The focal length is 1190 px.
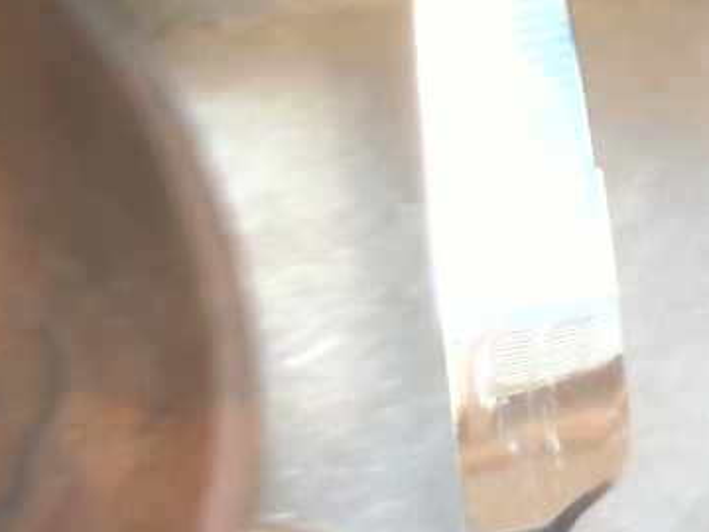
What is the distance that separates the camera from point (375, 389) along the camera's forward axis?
242 millimetres

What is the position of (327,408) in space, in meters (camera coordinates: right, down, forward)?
(-0.005, 0.029, 0.241)

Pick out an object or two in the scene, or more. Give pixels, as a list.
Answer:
- knife (520,310)

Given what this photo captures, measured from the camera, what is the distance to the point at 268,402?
24.1 cm

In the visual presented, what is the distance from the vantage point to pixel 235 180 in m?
0.24

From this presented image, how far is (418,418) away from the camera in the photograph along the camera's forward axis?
24.3 centimetres

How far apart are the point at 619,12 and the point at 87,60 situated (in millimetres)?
118

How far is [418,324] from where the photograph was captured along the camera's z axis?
245 millimetres

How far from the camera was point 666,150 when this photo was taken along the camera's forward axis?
0.25m

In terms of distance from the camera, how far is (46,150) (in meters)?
0.21

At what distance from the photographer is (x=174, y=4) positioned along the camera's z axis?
0.812ft

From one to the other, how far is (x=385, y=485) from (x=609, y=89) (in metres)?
0.09

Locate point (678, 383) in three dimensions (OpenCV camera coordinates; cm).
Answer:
(6.6, 2.4, 24.9)

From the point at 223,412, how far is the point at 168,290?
27 millimetres

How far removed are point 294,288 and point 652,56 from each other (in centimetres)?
8.8
